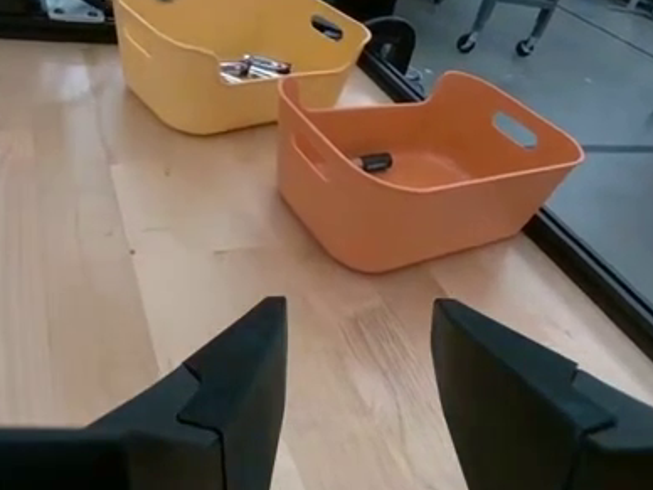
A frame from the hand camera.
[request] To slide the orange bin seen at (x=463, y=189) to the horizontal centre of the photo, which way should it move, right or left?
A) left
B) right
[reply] A
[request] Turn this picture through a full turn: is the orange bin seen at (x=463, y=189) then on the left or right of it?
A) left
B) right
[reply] B
